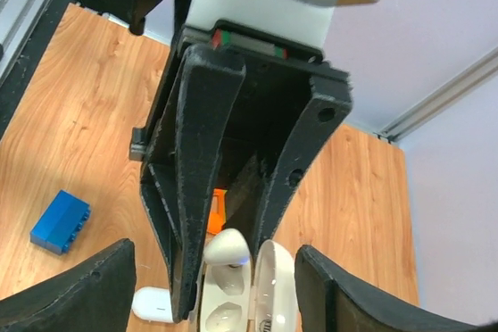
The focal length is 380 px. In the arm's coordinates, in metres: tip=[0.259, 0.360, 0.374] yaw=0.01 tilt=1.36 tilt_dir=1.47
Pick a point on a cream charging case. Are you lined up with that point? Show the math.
Cream charging case: at (245, 294)
Where the gripper would land, going straight down: (189, 268)
Gap right in the picture ~ 0.023 m
Gap up in the picture ~ -0.011 m
Picture right, in the arm's axes = (cos(yaw), sin(yaw)) = (cos(0.01), sin(0.01)) = (1.000, 0.010)
Picture up, in the arm's axes = (-sin(yaw), cos(yaw)) = (-0.010, 1.000)
Move = gap right * picture right + gap up * picture up = 0.023 * (1.000, 0.010) + (-0.011) * (-0.010, 1.000) = (0.023, -0.011) m
Goal = tip + move = (0.259, 0.360) + (0.023, -0.011) = (0.282, 0.349) m
Distance to move = sqrt(0.023**2 + (-0.011)**2) = 0.025 m
Lined up (within 0.02 m)? 0.025 >= 0.02, so no
